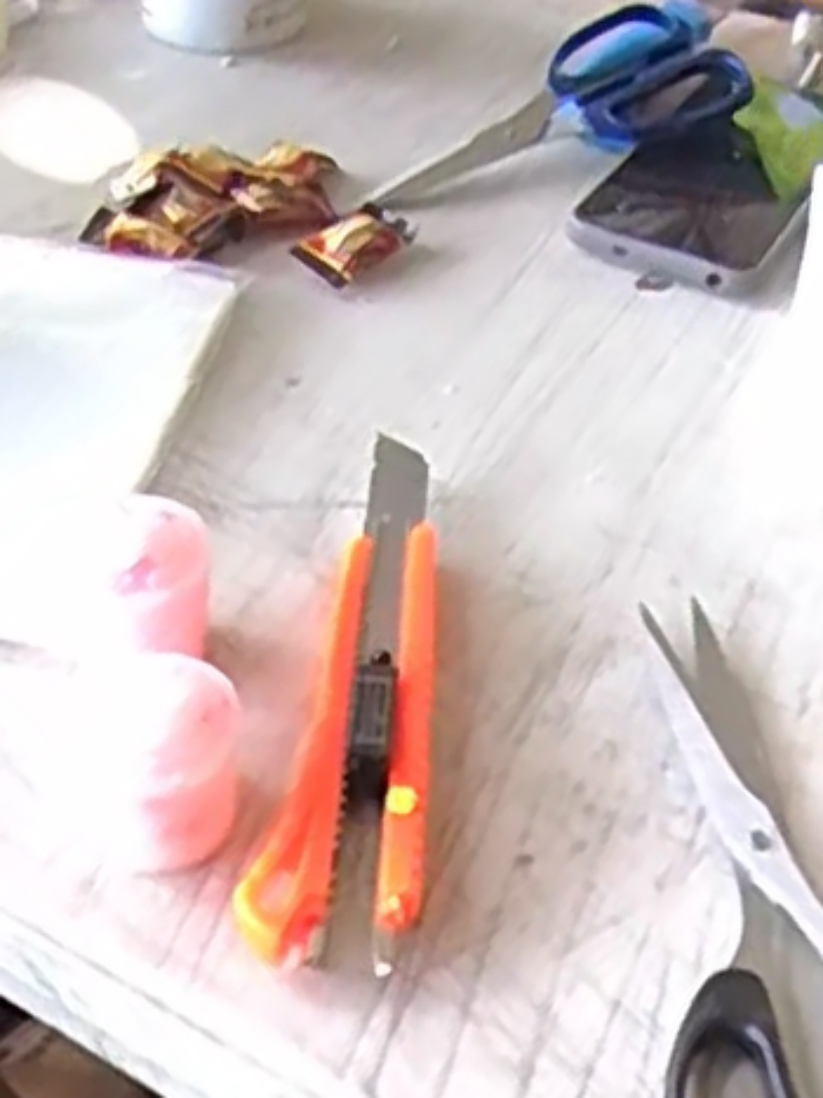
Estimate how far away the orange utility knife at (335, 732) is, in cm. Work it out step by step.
Edge pixels: (427, 462), (270, 964)
True size across the view ~ 13.9 cm
Apparent size = sqrt((427 - 270)**2 + (964 - 462)**2) = 526 px
Focal length ~ 1460 px
Depth = focal length * true size / apparent size = 1460 * 13.9 / 526 = 38.6 cm
